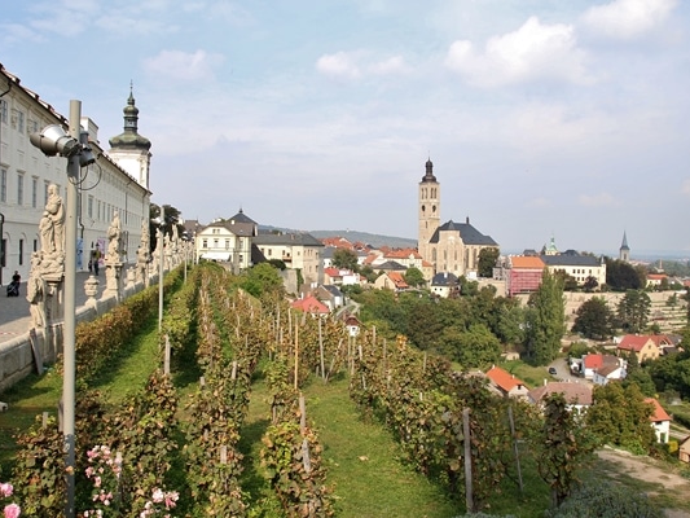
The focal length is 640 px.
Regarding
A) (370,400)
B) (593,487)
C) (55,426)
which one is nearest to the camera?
(55,426)

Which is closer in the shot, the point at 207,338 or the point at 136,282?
the point at 207,338

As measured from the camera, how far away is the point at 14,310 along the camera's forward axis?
1912 cm

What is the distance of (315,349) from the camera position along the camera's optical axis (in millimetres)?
18517

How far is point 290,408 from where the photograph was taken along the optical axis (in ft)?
30.6

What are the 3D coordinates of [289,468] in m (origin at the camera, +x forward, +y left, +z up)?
(6.82, 0.59, -2.23)

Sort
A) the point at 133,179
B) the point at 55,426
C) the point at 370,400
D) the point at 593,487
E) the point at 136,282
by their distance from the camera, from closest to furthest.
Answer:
the point at 55,426 < the point at 593,487 < the point at 370,400 < the point at 136,282 < the point at 133,179

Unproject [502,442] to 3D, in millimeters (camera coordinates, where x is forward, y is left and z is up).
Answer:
(8727, -2135, -2479)

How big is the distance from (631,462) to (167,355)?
8.39 m

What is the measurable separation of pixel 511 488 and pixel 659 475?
2.99m

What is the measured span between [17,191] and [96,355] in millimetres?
20613

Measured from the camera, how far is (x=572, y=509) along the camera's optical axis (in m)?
7.36

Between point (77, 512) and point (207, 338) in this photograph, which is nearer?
point (77, 512)

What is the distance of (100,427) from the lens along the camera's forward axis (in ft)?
22.8

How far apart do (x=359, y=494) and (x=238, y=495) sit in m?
3.15

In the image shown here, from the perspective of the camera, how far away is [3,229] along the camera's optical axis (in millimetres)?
28352

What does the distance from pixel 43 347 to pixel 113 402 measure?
2423mm

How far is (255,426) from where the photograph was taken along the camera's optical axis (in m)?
11.5

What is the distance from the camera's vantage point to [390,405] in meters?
11.4

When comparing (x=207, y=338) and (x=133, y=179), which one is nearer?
(x=207, y=338)

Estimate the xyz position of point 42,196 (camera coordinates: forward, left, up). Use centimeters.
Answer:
(3391, 1618, 335)

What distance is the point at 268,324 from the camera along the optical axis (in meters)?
20.5

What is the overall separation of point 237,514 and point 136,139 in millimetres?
76191
